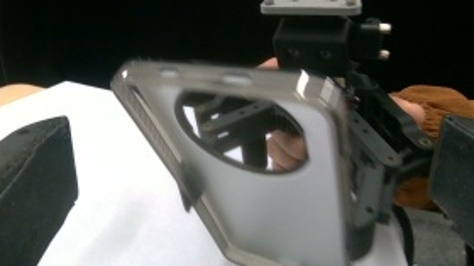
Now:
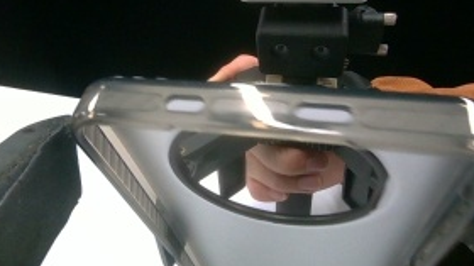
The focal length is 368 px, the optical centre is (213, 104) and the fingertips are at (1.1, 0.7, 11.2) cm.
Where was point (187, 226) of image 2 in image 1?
[203, 180]
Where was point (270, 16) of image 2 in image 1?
[286, 25]
